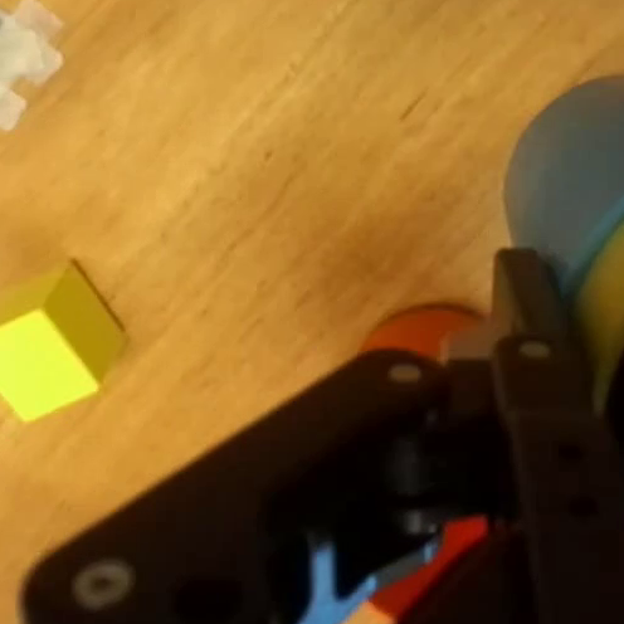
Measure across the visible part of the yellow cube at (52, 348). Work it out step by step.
Actual size ≈ 3.9 cm
Opposite edges: (10, 294), (87, 394)
Size in pixels = √((87 - 10)² + (394 - 294)²) = 126 px
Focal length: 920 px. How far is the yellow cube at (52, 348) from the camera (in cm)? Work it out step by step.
Distance = focal length · actual size / size in pixels = 920 · 3.9 / 126 = 28.5 cm
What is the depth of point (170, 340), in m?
0.318
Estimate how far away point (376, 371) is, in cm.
12.0
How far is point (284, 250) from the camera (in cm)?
30.8
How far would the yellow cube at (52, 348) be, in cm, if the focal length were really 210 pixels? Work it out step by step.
Distance = focal length · actual size / size in pixels = 210 · 3.9 / 126 = 6.5 cm
